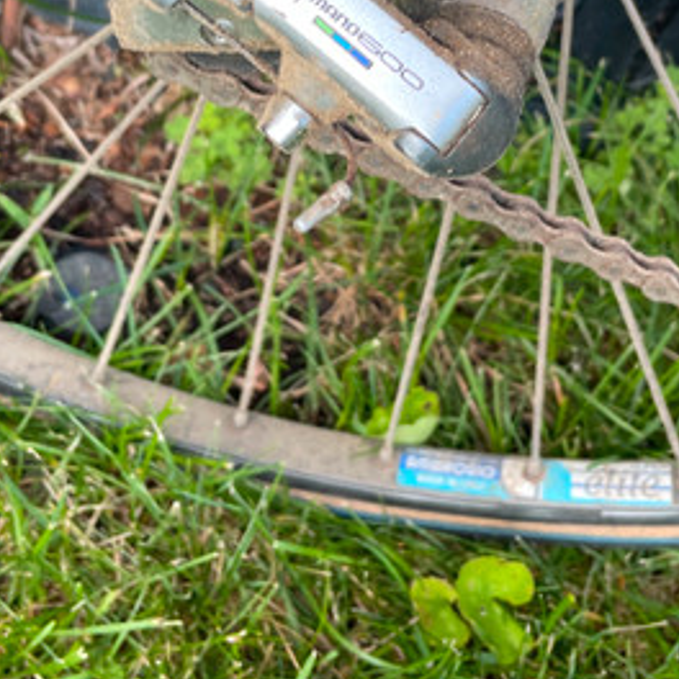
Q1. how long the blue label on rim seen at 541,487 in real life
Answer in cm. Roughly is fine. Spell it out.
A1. nine centimetres

